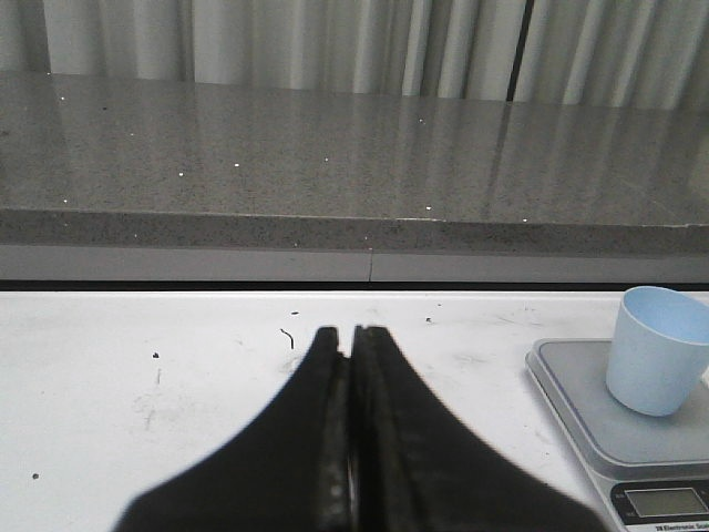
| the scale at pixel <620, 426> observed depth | 42 cm. |
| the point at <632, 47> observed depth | 115 cm. |
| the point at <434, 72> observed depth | 116 cm. |
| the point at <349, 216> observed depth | 59 cm. |
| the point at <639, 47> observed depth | 114 cm. |
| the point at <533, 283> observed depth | 67 cm. |
